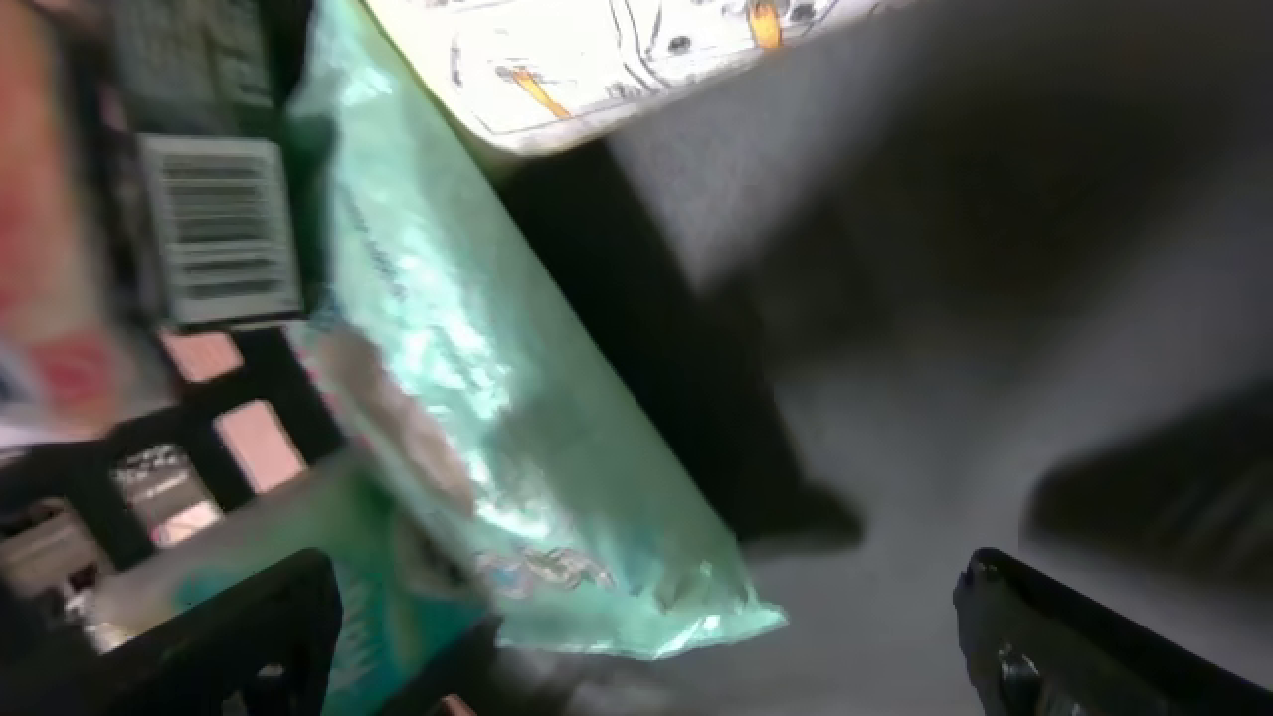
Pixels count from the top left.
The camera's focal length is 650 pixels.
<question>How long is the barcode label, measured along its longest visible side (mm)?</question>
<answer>32</answer>
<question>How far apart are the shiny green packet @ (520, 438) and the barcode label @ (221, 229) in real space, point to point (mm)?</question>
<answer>63</answer>
